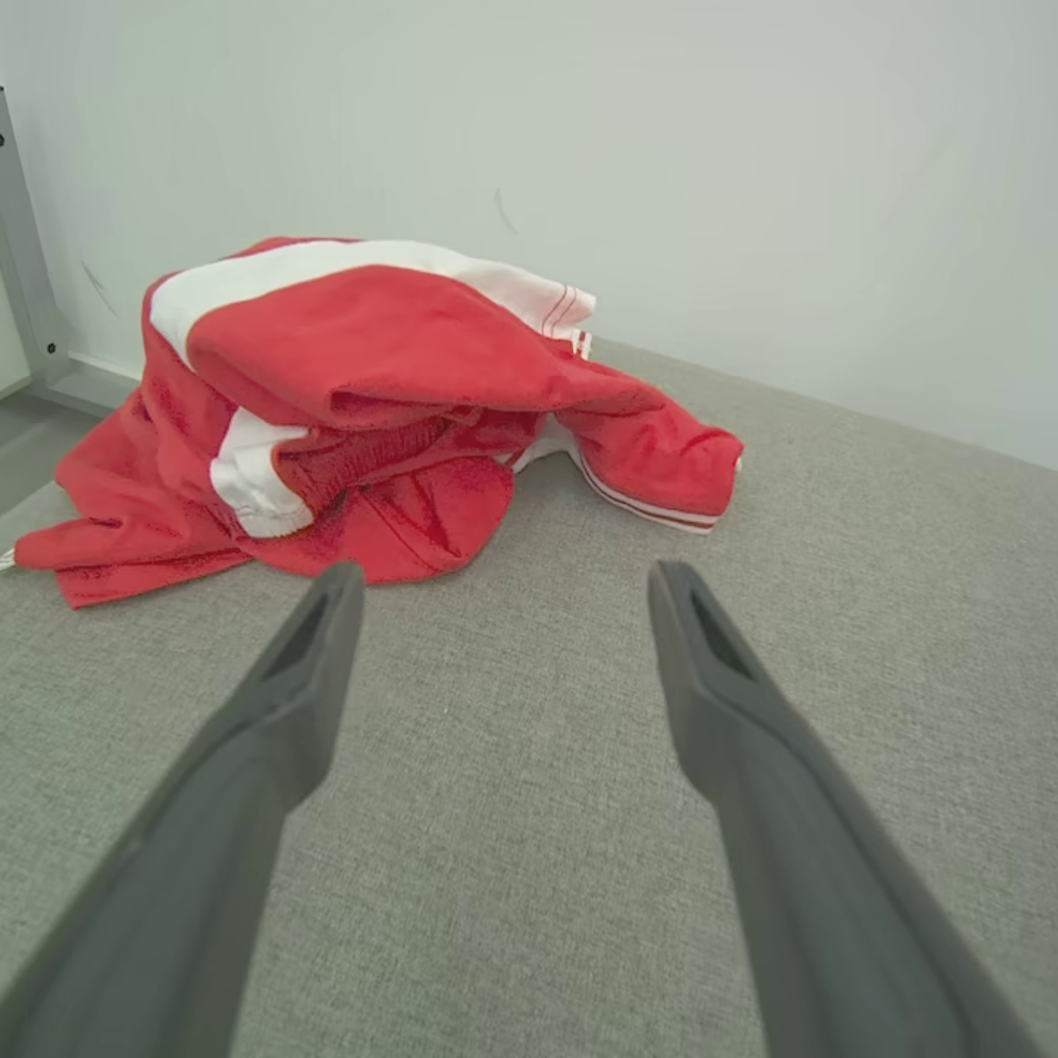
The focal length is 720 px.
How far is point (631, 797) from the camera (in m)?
0.210
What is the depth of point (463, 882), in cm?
18.9
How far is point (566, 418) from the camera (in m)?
0.281
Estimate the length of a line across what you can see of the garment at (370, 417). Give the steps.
Real size ≈ 11.5 cm
Opposite edges: (356, 242), (383, 580)
Size in the image = √((383 − 356)² + (580 − 242)²) = 339 px
